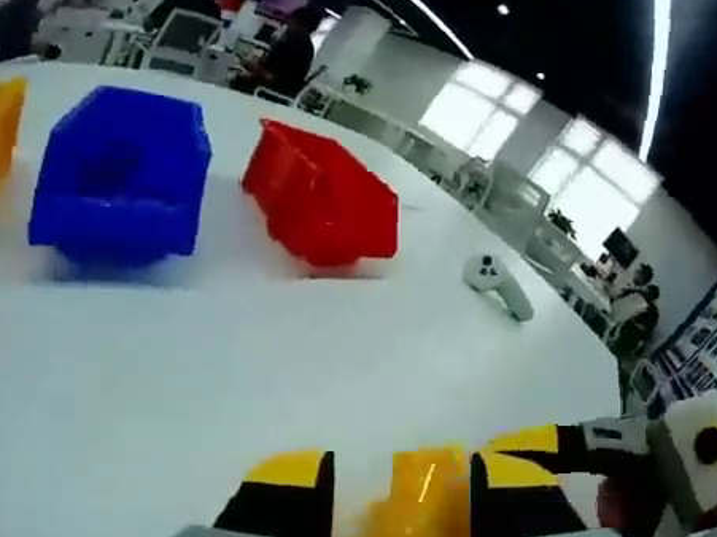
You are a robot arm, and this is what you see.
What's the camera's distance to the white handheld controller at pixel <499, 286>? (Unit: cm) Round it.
About 47 centimetres.
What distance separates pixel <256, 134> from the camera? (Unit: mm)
Approximately 552 millimetres.
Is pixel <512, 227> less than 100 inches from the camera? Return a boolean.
True
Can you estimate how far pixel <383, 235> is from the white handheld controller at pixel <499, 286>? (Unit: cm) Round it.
Looks like 24 centimetres.
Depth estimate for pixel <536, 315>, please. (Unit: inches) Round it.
That's 22 inches.
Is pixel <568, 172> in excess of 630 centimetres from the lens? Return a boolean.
False
